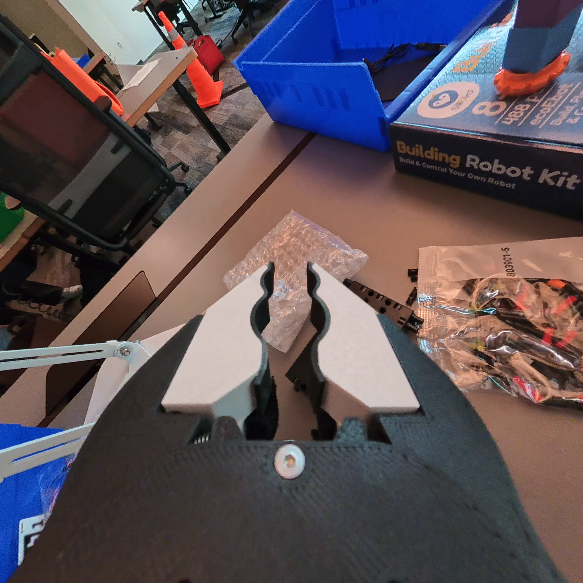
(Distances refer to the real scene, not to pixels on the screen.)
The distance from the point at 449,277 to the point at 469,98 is fifteen centimetres.
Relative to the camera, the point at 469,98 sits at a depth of twenty-one centimetres.
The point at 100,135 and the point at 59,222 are forty centimetres apart.
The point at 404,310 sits nineteen centimetres from the camera.
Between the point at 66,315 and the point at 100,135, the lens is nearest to the point at 100,135.
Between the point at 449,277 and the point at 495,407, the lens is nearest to the point at 495,407.
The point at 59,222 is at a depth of one hundred two centimetres.
